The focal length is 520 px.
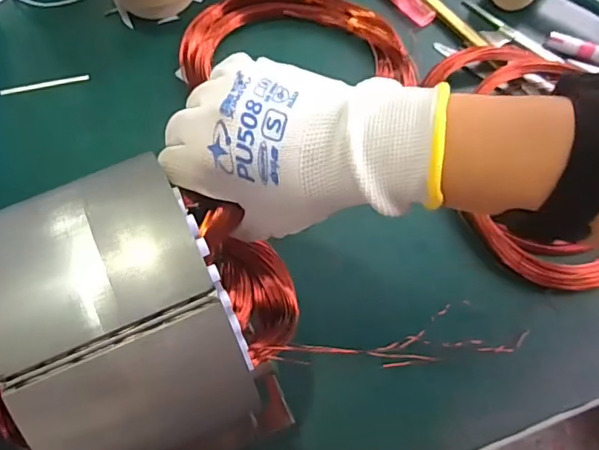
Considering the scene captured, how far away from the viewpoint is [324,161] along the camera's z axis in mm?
248

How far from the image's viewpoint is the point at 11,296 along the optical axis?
21.0 cm

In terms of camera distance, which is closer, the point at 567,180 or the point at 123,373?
the point at 123,373

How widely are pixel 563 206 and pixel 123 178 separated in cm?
19.9

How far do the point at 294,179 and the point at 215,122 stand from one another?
4.7cm

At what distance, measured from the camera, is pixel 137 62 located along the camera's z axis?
20.25 inches

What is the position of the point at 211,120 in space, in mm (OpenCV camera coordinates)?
(-44, -50, 253)

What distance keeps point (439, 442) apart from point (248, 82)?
1.054 feet

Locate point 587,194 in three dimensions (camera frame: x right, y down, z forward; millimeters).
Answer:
(118, -12, 233)

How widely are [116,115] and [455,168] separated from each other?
1.202ft

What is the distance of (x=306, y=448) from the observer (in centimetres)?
37.8

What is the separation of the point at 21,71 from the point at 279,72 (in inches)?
14.14

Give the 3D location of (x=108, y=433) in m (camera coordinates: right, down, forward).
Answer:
(-0.085, 0.092, 0.214)

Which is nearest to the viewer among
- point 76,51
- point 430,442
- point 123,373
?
point 123,373

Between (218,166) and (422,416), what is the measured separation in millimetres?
285

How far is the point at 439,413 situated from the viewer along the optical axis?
16.71 inches

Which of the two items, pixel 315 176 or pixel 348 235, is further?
pixel 348 235

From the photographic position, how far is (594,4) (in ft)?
1.816

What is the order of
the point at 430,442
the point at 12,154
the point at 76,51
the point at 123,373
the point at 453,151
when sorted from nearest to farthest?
1. the point at 123,373
2. the point at 453,151
3. the point at 430,442
4. the point at 12,154
5. the point at 76,51

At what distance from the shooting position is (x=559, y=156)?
0.743 feet

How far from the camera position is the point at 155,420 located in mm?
222

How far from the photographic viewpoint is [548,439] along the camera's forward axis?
1101 mm

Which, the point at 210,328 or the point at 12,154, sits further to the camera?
the point at 12,154
